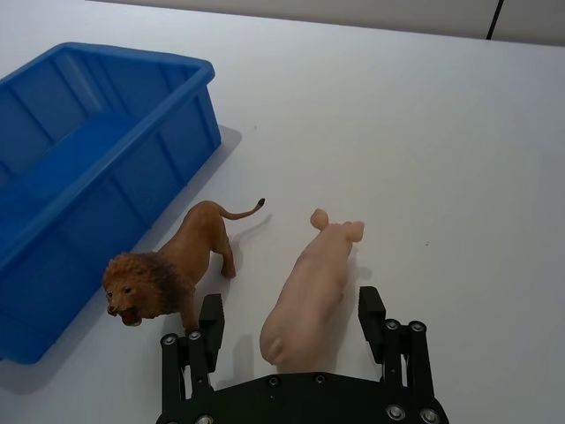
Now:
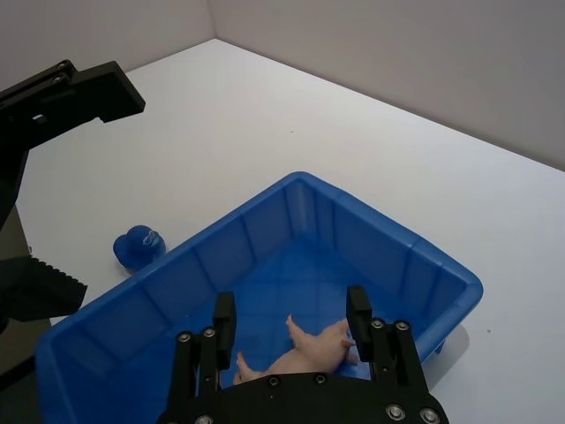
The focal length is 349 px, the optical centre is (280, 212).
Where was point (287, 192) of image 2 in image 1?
[58, 66]
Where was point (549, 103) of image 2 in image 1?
out of view
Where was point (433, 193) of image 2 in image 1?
[211, 58]
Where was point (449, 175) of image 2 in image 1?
[224, 43]
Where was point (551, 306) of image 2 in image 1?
[297, 98]
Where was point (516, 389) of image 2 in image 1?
[274, 150]
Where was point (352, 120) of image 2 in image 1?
[139, 26]
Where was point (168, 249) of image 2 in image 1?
out of view
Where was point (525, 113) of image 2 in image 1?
out of view
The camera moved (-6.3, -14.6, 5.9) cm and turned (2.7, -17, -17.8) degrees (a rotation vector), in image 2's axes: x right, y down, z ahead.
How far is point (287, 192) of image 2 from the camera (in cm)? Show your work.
In image 1: (58, 66)
Lens distortion: small
Corrected for the turn = (58, 66) rotated by (-2.7, 17, 17.8) degrees = (228, 61)
Shift in y = 61 − 192 = -131 px
Pixels from centre = 61 − 212 = -151 px
Depth = (focal length × move down − pixels from centre × move ahead) / shift = (349 × (-14.6) − (-151) × 5.9) / (-131) = (-5095.4 − (-890.9)) / (-131) = -4204.5 / (-131) = 32.1 cm
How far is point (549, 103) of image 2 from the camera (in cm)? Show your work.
In image 1: out of view, so can't triangulate
Depth by eye ≈ 35.5 cm
